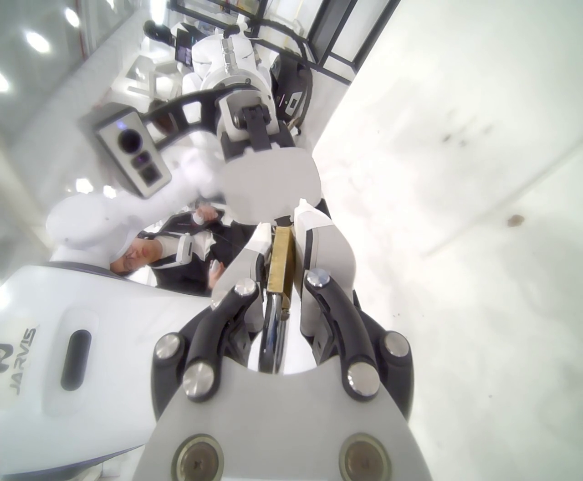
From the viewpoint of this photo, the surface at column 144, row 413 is 27.3 cm away.
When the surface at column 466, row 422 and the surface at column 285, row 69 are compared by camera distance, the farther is the surface at column 285, row 69.
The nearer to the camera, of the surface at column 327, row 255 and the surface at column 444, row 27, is the surface at column 327, row 255.
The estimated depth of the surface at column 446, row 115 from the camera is 26.9 cm.
